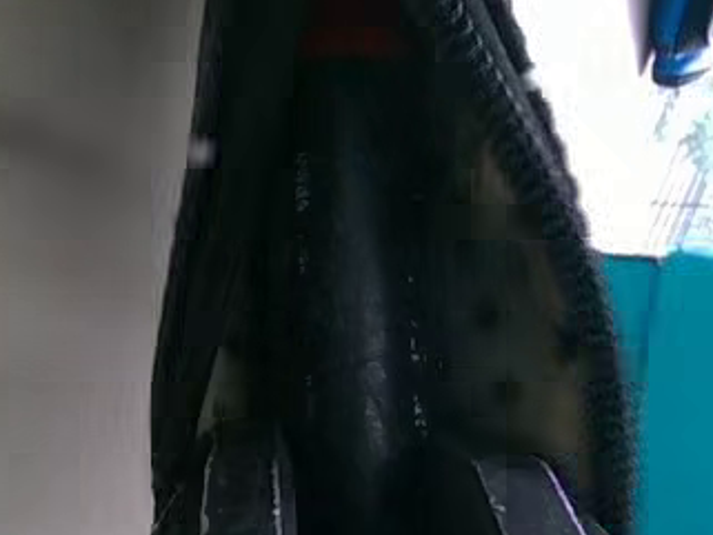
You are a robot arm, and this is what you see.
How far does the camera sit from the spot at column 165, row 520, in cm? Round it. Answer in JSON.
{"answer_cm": 7}

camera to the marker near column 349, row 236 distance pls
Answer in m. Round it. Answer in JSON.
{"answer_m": 0.09}

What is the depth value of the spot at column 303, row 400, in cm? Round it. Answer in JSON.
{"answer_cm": 9}

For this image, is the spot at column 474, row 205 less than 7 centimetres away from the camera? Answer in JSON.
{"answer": false}

